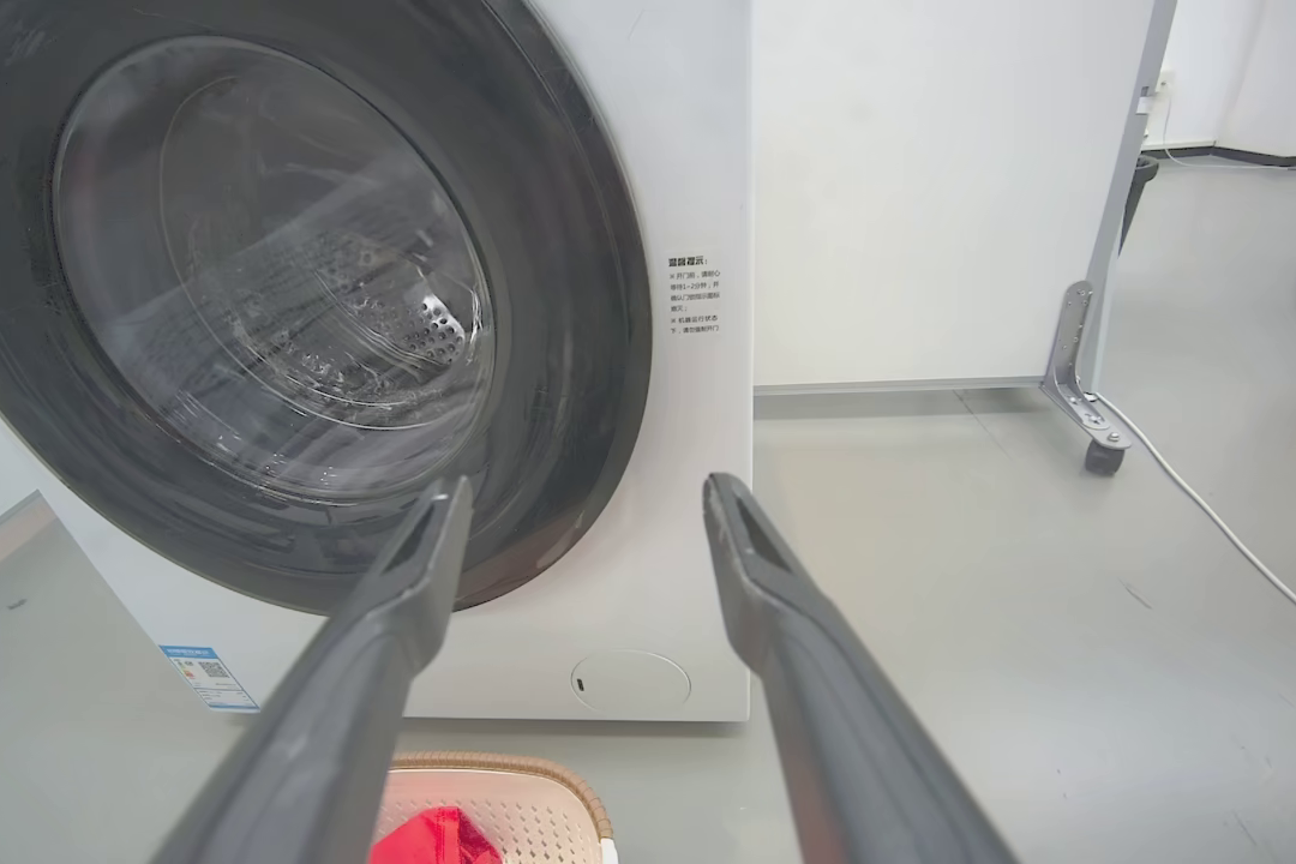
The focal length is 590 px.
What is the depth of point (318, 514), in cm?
46.9
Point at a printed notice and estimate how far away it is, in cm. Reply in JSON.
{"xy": [694, 274], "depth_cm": 35.5}
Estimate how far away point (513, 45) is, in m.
0.272
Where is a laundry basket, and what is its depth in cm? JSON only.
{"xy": [528, 802], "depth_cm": 48.0}
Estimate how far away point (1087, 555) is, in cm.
74.8
